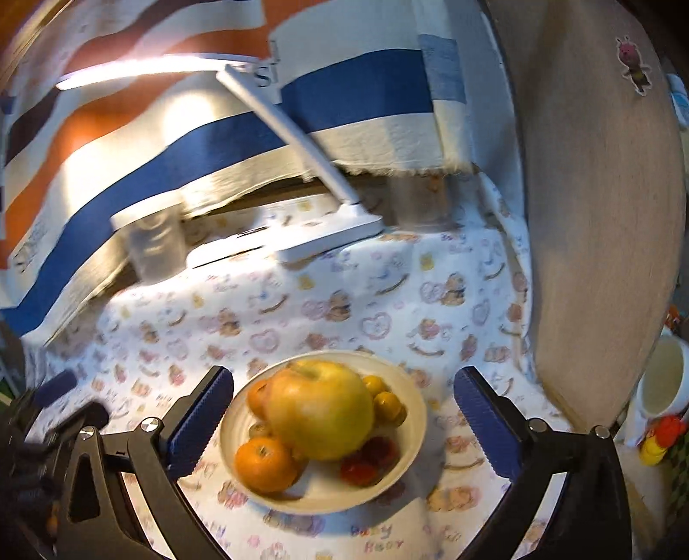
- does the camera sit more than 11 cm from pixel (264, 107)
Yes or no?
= Yes
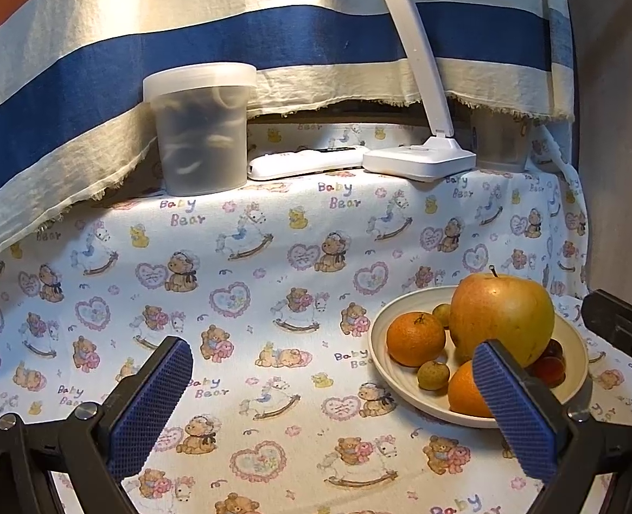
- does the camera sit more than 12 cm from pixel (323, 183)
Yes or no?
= Yes
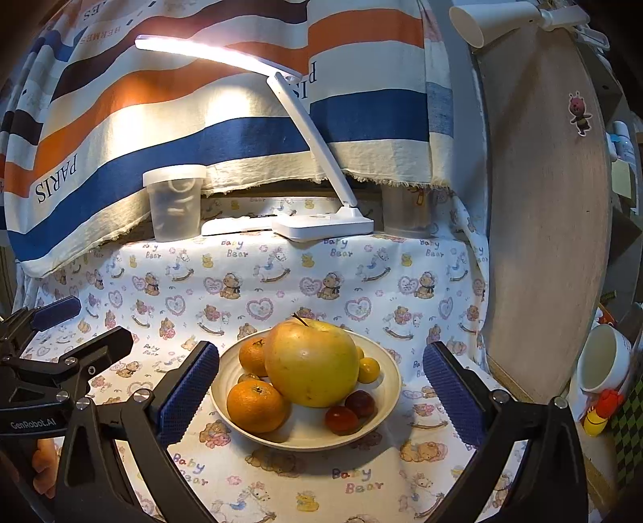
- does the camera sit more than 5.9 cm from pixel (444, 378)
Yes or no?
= Yes
